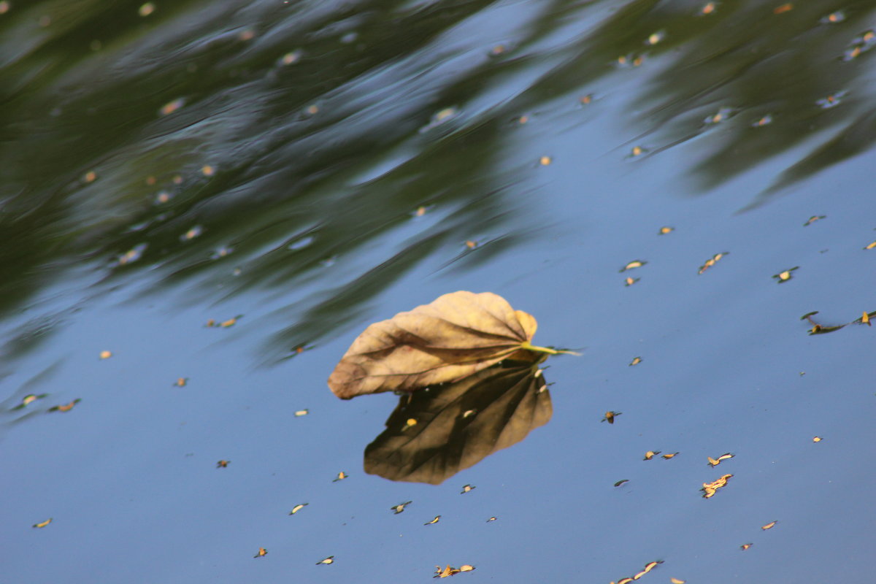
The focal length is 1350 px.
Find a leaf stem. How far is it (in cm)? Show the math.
Position in the image: (547, 350)
Endpoints: (520, 345), (579, 355)
Apparent size = √((579 - 520)² + (355 - 345)²) = 60 px
Real size ≈ 2.5 cm
Depth = focal length · real size / apparent size = 1350 · 2.5 / 60 = 56.2 cm
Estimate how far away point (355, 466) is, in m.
0.54
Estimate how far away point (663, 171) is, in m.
0.68
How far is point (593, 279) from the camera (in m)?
0.61
